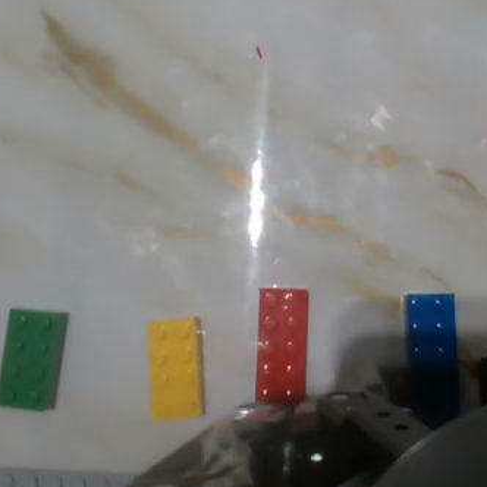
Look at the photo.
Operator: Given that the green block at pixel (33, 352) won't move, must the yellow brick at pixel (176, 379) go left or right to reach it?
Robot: left
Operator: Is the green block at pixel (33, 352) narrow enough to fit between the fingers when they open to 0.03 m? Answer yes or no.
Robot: yes
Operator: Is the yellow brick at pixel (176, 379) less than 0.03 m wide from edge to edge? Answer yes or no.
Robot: yes
